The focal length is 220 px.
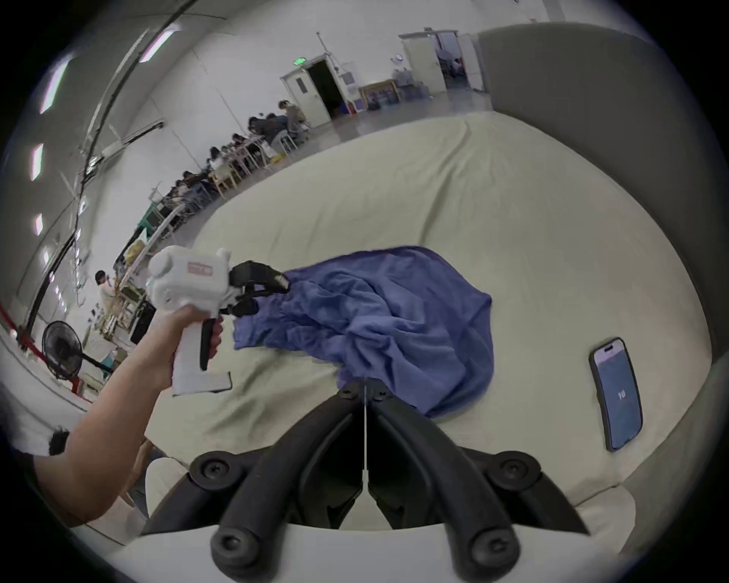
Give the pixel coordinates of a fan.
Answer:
(63, 349)

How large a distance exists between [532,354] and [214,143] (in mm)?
9022

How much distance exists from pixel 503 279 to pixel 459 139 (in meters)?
0.653

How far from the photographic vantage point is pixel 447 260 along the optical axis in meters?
0.350

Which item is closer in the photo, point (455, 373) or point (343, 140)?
point (455, 373)

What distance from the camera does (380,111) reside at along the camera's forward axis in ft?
13.398

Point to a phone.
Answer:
[617, 393]

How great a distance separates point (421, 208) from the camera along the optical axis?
44.7 centimetres

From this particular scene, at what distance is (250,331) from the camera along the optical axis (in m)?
0.412

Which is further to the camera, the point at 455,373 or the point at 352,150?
the point at 352,150

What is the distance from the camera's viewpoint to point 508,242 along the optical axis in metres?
0.324

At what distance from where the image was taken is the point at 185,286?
0.694 feet

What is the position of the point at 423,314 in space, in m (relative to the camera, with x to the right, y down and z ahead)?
(0.086, 0.032, 0.303)

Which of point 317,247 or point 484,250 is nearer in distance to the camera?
point 484,250

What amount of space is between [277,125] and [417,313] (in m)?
5.142

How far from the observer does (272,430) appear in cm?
28.4

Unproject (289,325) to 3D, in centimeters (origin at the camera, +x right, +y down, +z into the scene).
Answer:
(-14.1, 6.3, 38.5)

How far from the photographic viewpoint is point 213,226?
1065 mm

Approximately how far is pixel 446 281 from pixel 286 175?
1.083 m
